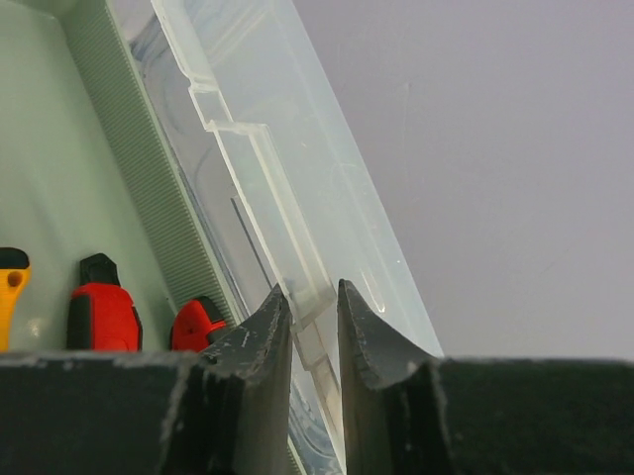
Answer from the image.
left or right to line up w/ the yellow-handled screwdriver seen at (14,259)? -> left
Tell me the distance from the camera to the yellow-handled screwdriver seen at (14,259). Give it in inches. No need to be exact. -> 9
